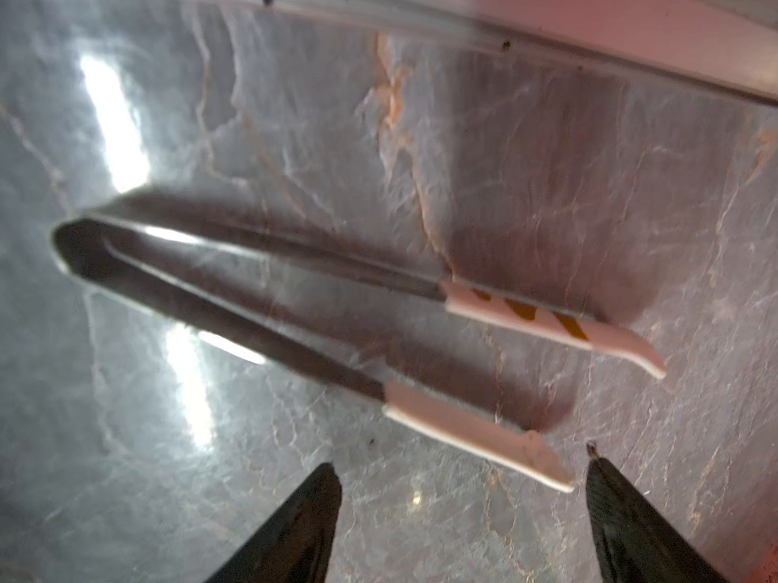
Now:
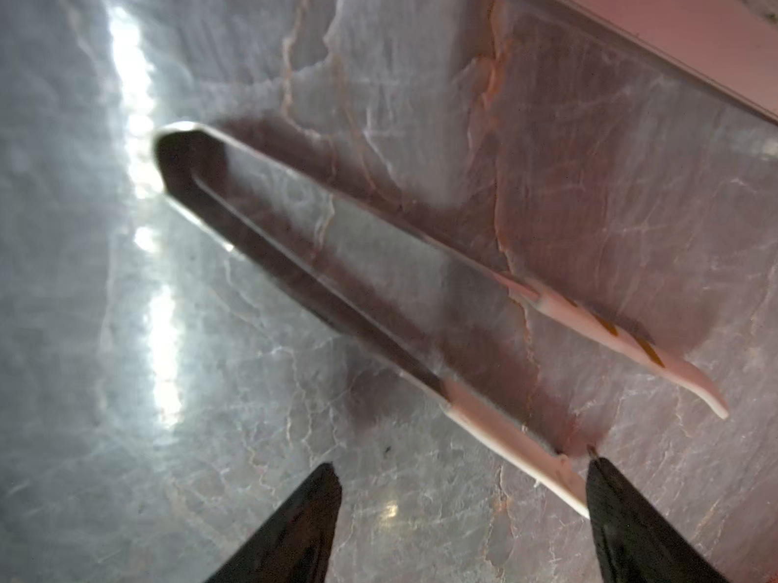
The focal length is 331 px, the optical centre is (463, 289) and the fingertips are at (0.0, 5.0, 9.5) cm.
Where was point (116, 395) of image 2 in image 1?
[118, 427]
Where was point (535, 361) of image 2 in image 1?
[494, 344]
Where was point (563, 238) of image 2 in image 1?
[494, 230]
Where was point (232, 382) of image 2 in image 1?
[215, 402]
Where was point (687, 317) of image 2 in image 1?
[639, 282]
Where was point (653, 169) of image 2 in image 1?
[569, 154]
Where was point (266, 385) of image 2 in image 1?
[247, 401]
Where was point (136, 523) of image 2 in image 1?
[159, 532]
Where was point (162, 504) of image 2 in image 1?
[178, 514]
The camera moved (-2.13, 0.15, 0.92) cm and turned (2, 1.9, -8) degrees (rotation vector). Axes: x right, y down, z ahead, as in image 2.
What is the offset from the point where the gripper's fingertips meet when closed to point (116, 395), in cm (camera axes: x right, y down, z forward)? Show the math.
Match in image 1: (118, 427)
Lens distortion: small
Corrected for the turn = (118, 427) rotated by (-2, -1.9, 8) degrees = (72, 393)
Parallax in x = 72 - 116 = -44 px
Pixels from centre = 72 - 463 = -391 px
Depth = (focal length * move right - pixels from centre * move ahead) / parallax = (331 * (-2.13) - (-391) * 0.92) / (-44) = (-705.03 - (-359.72)) / (-44) = -345.31 / (-44) = 7.8 cm
Right of the camera = (x - centre x) * depth / focal length = (116 - 463) * 7.8 / 331 = -8.2 cm
Down from the camera = (y - centre y) * depth / focal length = (395 - 289) * 7.8 / 331 = 2.5 cm
From the fingertips = (right, down, depth) - fingertips = (-8.2, 2.5, 7.8) - (0.0, 5.0, 9.5) = (-8.2, -2.5, -1.7) cm
Between the fingers? no
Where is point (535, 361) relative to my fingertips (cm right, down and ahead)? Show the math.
Match in image 1: (494, 344)
Lens distortion: small
Corrected for the turn = (494, 344) rotated by (-2, -1.9, 8) degrees = (474, 359)
Parallax in x = 474 - 535 = -61 px
Pixels from centre = 474 - 463 = 11 px
Depth = (focal length * move right - pixels from centre * move ahead) / parallax = (331 * (-2.13) - 11 * 0.92) / (-61) = (-705.03 - 10.12) / (-61) = -715.15 / (-61) = 11.7 cm
Right of the camera: about 2.5 cm
Down from the camera: about 2.4 cm
From the fingertips = (right, down, depth) - fingertips = (2.5, 2.4, 11.7) - (0.0, 5.0, 9.5) = (2.5, -2.6, 2.2) cm
Between the fingers? no
